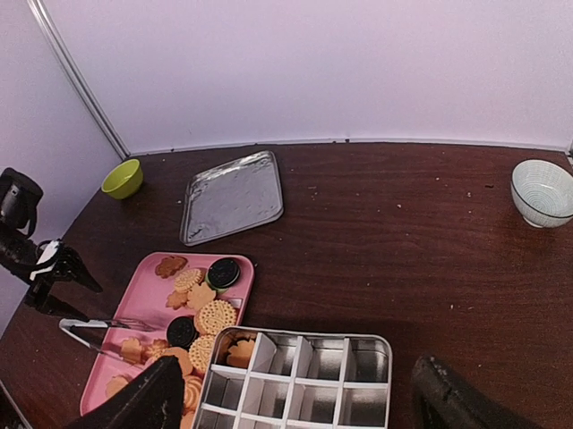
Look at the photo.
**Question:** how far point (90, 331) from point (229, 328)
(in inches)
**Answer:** Around 11.8 in

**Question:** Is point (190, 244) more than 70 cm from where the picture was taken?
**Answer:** No

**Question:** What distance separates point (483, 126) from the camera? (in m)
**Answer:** Around 0.473 m

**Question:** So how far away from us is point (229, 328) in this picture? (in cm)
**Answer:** Around 30.5 cm

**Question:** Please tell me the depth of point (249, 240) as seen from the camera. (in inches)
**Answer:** Around 18.1 in

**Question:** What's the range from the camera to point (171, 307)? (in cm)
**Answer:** Around 40.2 cm

